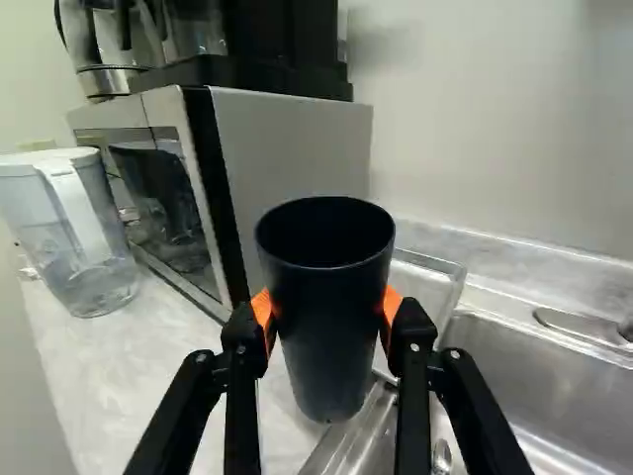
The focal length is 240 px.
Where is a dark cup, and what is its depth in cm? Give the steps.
Position in the image: (323, 246)
Edges: (324, 197), (324, 421)
Apparent size = 421 - 197 = 224 px
Real size: about 16.5 cm
Depth = focal length * real size / apparent size = 240 * 16.5 / 224 = 17.7 cm
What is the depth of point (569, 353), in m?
0.342
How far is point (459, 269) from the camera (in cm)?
47.9
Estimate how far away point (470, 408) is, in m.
0.096
